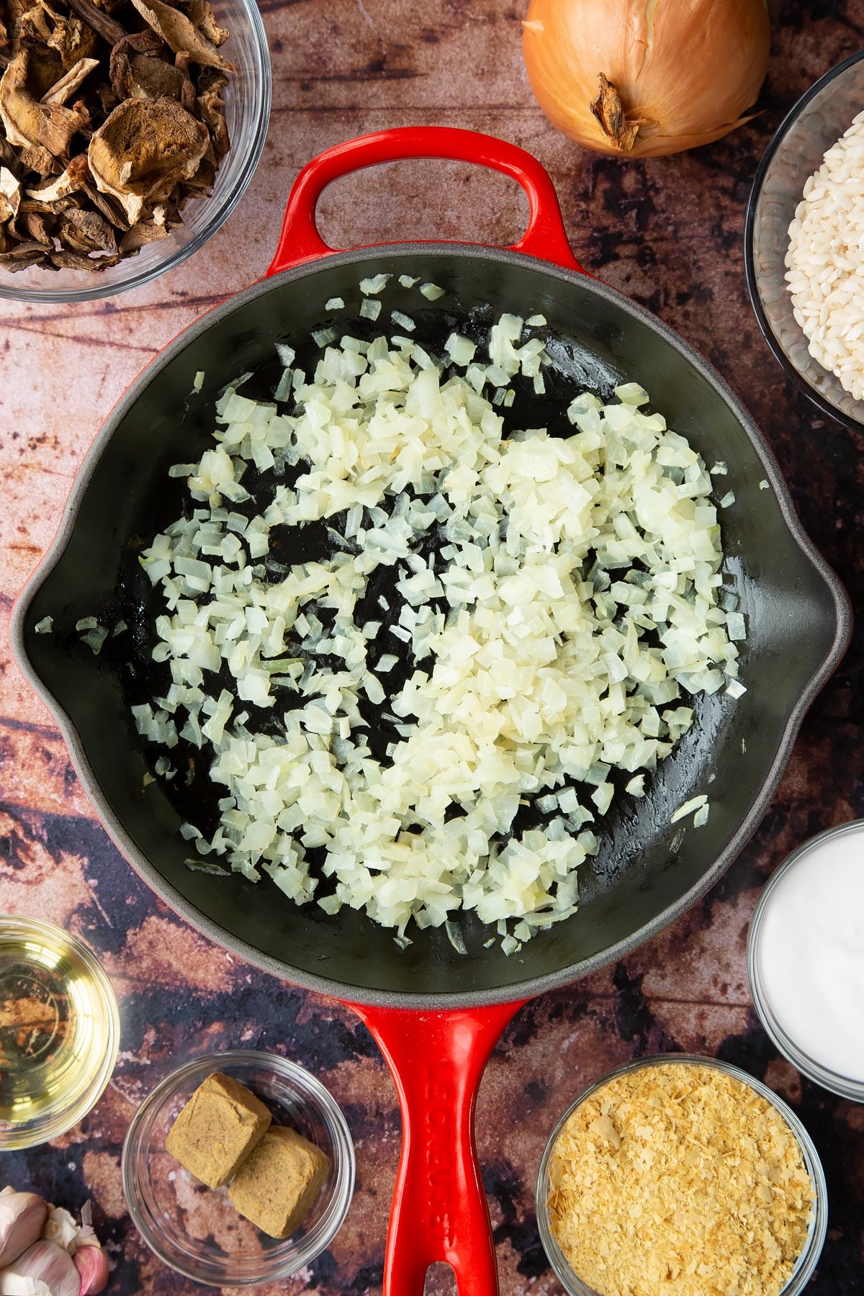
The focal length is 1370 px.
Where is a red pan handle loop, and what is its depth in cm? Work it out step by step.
Location: (423, 147)
Opposite edges: (293, 188), (552, 186)
Apparent size = √((552 - 293)² + (188 - 186)²) = 259 px
True size ≈ 8.5 cm
Distance = focal length × true size / apparent size = 1370 × 8.5 / 259 = 45.0 cm
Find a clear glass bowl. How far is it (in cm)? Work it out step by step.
Location: (210, 1212)
Opposite edges: (166, 1263), (311, 1077)
Apparent size = √((311 - 166)² + (1263 - 1077)²) = 236 px
True size ≈ 8.6 cm
Distance = focal length × true size / apparent size = 1370 × 8.6 / 236 = 49.9 cm
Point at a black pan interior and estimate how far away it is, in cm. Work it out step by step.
Location: (631, 829)
Opposite edges: (55, 556), (812, 693)
Apparent size = √((812 - 55)² + (693 - 556)²) = 769 px
True size ≈ 26.9 cm
Distance = focal length × true size / apparent size = 1370 × 26.9 / 769 = 47.9 cm
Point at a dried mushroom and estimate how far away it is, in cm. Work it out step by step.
Location: (145, 152)
Opposite edges: (100, 191), (189, 114)
Apparent size = √((189 - 100)² + (191 - 114)²) = 118 px
True size ≈ 3.8 cm
Distance = focal length × true size / apparent size = 1370 × 3.8 / 118 = 44.1 cm
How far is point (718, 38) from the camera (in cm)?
44.4
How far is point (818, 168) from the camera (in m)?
0.479
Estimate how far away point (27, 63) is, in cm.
43.1
